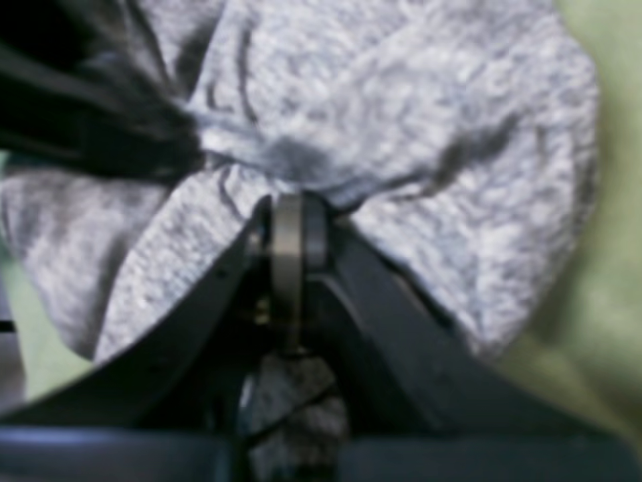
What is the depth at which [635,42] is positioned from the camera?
10.3cm

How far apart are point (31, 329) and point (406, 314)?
221mm

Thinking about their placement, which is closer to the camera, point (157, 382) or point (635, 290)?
point (157, 382)

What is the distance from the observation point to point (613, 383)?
3.55 inches

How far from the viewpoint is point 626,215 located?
9.7 cm

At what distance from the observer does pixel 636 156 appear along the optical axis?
0.323 ft

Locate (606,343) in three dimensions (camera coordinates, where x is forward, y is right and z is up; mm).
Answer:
(92, 68, -25)

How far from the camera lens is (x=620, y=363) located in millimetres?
90

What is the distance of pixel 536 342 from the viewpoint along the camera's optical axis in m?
0.099

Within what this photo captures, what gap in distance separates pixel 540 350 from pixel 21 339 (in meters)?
0.253

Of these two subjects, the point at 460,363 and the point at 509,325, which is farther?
the point at 509,325

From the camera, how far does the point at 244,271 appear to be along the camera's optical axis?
0.083 metres

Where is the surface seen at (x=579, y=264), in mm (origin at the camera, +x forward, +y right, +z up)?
(98, 66, -6)

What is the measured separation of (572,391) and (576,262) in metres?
0.032

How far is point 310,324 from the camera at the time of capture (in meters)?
0.097

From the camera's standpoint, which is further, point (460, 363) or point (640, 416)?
point (640, 416)
